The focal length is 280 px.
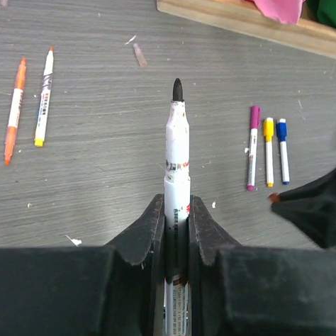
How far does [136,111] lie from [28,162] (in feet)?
0.496

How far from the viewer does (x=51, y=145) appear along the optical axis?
345mm

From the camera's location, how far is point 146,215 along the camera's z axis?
0.113 m

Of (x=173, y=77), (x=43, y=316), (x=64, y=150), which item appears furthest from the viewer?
(x=173, y=77)

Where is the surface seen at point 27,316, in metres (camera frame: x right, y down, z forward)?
(-0.015, 0.016, 0.031)

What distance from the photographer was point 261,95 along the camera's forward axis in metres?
0.465

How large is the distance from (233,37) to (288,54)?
0.382 ft

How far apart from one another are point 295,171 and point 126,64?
317 millimetres

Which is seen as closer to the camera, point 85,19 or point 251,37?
point 85,19

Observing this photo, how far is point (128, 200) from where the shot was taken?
36.1 cm

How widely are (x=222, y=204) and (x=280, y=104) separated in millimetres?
213

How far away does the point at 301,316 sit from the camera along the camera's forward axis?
2.9 cm

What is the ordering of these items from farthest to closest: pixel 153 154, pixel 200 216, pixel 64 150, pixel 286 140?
pixel 286 140 > pixel 153 154 > pixel 64 150 > pixel 200 216

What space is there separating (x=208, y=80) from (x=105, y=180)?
226 millimetres

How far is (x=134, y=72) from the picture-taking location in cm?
40.0

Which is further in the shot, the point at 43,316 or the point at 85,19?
the point at 85,19

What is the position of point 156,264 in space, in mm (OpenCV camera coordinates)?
(-4, 31, 88)

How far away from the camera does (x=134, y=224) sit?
0.338ft

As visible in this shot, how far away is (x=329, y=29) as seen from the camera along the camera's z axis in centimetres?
47.5

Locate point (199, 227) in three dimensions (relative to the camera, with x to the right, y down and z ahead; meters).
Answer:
(0.011, 0.021, 0.099)

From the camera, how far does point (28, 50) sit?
0.360 m

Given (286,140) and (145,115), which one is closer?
(145,115)

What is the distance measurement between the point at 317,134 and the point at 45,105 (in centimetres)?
44.3
